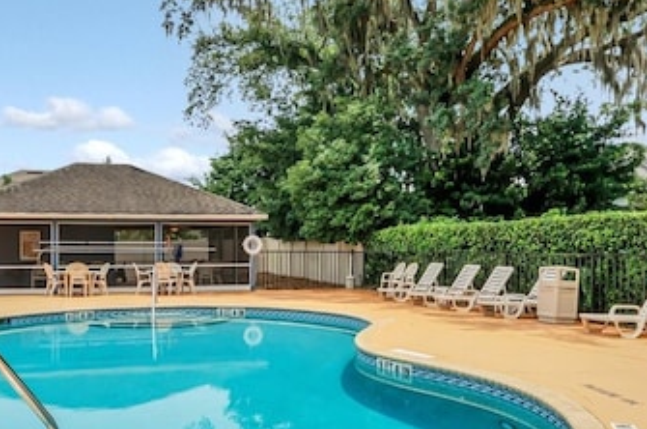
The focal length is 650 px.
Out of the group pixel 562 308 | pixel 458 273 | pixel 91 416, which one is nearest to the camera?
pixel 91 416

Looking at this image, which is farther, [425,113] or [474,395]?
[425,113]

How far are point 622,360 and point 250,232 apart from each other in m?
14.9

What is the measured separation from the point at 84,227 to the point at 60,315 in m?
7.61

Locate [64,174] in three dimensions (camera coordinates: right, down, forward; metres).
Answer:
(-8.02, -1.23, 19.46)

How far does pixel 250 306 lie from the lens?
1462cm

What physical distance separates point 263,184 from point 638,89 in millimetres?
12672

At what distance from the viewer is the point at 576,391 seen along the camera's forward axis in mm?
6290

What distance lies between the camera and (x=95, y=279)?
56.6ft

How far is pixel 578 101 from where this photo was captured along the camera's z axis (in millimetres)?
19649

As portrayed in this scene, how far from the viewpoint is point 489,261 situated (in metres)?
14.6

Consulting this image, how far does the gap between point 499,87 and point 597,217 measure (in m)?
7.10

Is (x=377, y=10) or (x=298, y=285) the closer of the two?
(x=377, y=10)

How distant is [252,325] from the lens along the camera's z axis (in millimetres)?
13665

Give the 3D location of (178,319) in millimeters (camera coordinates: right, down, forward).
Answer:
(-3195, 2316, 13933)

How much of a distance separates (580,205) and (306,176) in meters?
7.60

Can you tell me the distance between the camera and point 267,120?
82.1ft

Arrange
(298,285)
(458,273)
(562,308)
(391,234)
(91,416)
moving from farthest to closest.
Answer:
(298,285) → (391,234) → (458,273) → (562,308) → (91,416)

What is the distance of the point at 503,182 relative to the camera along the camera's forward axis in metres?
19.4

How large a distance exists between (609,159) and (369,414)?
14.6 metres

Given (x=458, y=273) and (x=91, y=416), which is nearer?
(x=91, y=416)

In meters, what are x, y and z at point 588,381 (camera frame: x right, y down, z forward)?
(2.60, 1.67, 6.77)

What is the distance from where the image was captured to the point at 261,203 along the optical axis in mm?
23868
